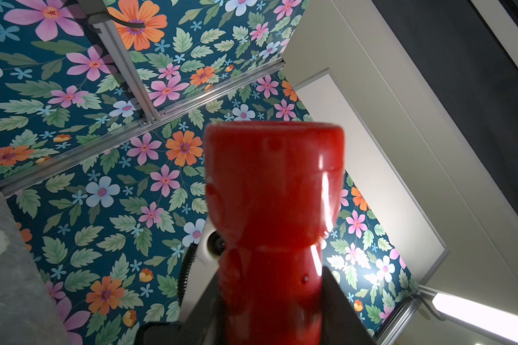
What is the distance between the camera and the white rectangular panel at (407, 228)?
Around 1.035 m.

